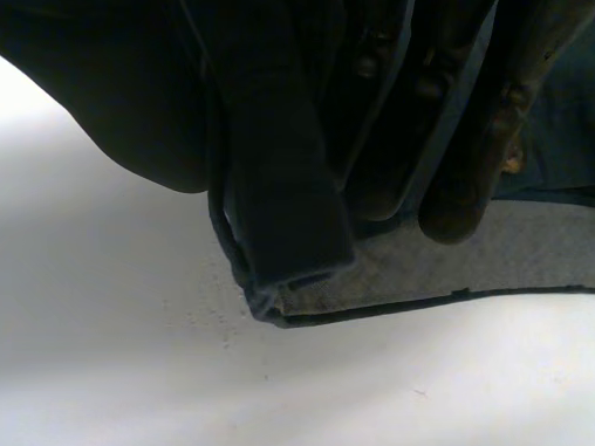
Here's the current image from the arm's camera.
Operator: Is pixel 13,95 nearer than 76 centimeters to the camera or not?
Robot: Yes.
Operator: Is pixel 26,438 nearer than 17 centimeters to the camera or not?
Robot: No.
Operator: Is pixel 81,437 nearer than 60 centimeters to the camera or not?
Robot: Yes.
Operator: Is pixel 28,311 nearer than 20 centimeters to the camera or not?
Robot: No.
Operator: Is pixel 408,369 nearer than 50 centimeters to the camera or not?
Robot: Yes.
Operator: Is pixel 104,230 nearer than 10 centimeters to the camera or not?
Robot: No.
